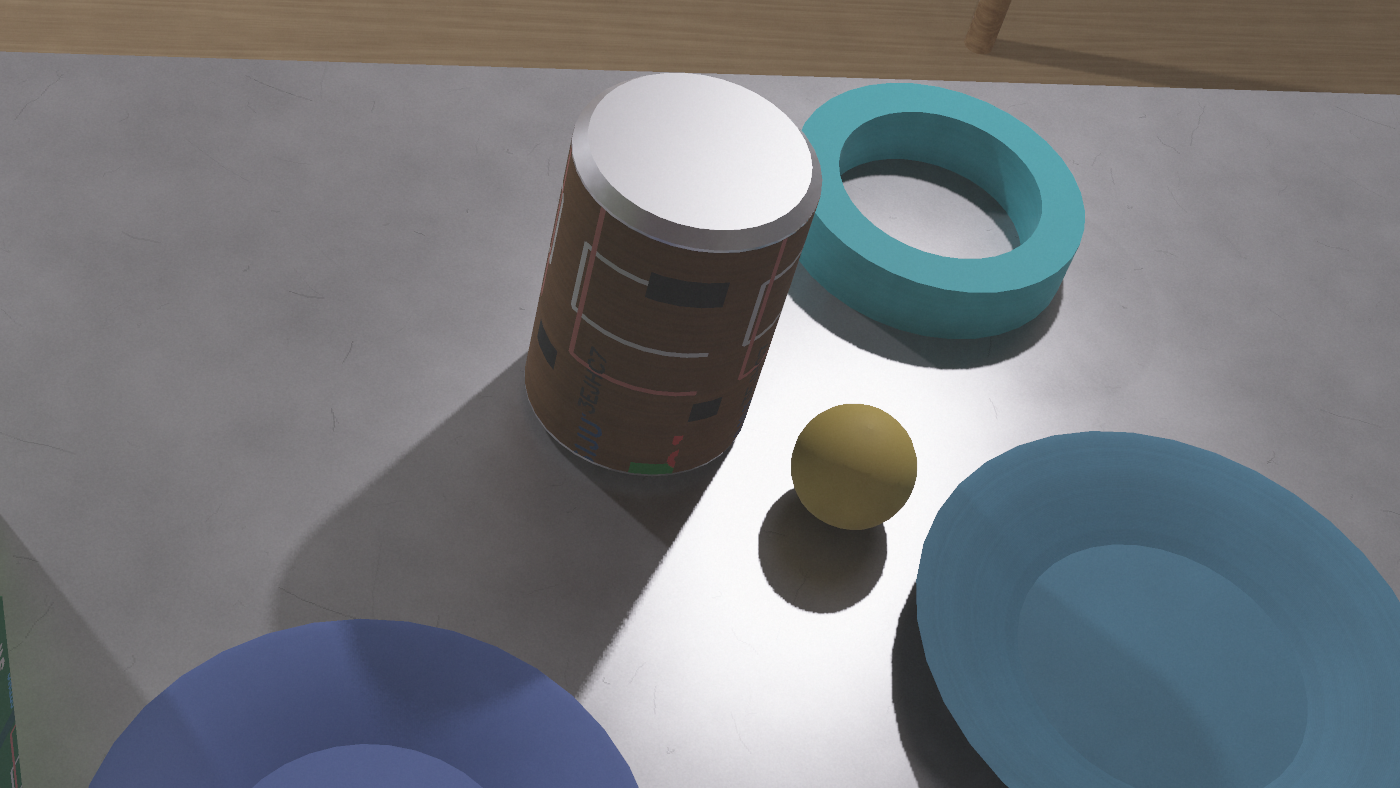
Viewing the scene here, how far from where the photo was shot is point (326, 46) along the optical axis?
171.8 centimetres

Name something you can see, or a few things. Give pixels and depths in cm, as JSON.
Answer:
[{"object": "plate", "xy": [1156, 624], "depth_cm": 63.2}, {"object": "can", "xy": [667, 270], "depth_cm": 56.1}]

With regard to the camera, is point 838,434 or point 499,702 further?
point 838,434

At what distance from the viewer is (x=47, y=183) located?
2.184 ft

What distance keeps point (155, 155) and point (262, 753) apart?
241mm

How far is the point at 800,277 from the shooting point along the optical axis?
0.709m

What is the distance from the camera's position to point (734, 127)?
23.01 inches

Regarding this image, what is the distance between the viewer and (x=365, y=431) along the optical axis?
624 mm

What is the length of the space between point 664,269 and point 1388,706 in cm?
26.5

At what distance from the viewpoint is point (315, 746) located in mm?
544

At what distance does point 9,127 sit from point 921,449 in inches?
12.90

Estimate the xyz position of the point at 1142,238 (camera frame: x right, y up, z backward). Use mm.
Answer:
(168, 59, -760)

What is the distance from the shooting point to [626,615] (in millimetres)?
599

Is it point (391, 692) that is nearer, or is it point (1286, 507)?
point (391, 692)

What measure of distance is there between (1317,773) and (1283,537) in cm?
8.6

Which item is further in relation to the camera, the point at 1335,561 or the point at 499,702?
the point at 1335,561

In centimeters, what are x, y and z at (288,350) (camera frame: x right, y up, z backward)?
(-13.2, 1.4, -64.0)

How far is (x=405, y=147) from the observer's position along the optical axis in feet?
2.334
